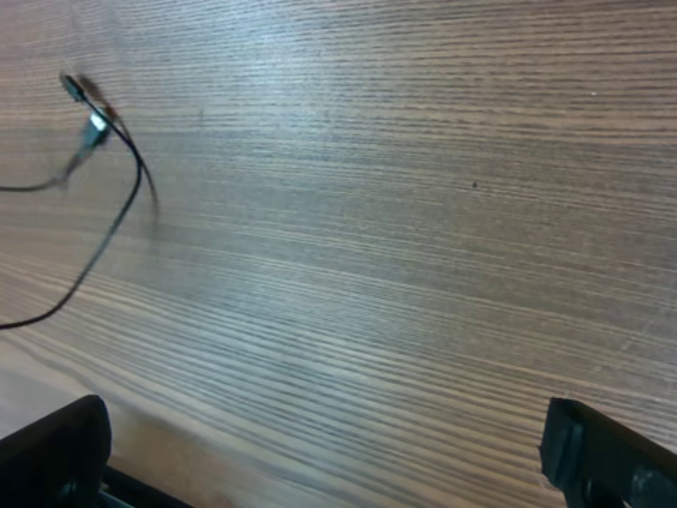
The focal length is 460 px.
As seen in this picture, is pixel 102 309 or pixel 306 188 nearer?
pixel 306 188

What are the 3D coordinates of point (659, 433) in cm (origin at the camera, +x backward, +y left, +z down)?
(-22.4, -15.8, 8.8)

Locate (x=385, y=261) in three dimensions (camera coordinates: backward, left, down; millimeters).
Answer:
(-260, -27, 4)

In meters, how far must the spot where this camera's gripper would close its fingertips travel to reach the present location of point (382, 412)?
0.214

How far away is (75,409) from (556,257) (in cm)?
20.7

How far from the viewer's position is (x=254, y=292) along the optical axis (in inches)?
12.27

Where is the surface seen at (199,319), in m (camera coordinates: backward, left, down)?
(-0.344, 0.105, 0.049)

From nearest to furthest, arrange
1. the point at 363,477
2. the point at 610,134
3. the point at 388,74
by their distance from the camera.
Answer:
the point at 610,134 → the point at 388,74 → the point at 363,477

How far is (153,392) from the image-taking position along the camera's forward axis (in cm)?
40.3

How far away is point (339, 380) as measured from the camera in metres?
0.303

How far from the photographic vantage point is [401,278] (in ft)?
0.850

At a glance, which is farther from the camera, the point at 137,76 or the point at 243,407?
the point at 243,407

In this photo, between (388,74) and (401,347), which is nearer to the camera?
(388,74)

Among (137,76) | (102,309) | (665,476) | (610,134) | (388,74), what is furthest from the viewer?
(102,309)

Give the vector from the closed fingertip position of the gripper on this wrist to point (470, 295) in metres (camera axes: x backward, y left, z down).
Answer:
(-0.150, -0.071, -0.013)

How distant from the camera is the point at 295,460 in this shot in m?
0.349

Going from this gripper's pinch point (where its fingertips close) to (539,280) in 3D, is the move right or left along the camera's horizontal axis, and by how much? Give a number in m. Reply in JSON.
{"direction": "right", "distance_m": 0.100}

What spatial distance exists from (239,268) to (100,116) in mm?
149

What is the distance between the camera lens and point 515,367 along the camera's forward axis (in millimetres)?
246

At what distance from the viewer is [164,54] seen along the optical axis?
0.923ft

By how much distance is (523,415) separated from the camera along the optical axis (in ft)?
0.831

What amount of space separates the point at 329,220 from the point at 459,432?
149 millimetres

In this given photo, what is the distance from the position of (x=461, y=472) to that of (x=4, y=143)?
17.25 inches

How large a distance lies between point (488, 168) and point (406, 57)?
0.067 metres

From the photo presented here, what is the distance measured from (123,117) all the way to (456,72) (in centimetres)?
22.7

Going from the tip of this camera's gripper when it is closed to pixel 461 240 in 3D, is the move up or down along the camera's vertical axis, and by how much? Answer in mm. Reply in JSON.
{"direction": "up", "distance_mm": 42}

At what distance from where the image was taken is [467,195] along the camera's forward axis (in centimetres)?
22.8
